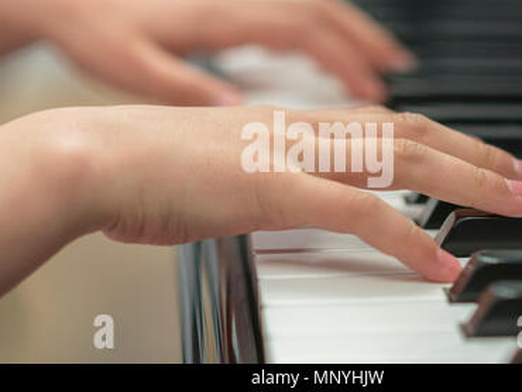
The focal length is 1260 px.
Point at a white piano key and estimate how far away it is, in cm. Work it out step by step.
Position in the image: (390, 348)
Edge pixels: (268, 348), (514, 346)
Apparent span = sqrt((514 - 268)^2 + (348 - 346)^2) = 246 px
True span ≈ 5.9 cm
Distance = focal length * true span / apparent span = 1260 * 5.9 / 246 = 30.2 cm
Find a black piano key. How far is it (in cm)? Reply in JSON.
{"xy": [493, 90], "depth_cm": 45.8}
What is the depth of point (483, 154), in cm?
35.6
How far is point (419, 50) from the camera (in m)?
0.520
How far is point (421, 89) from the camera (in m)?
0.472
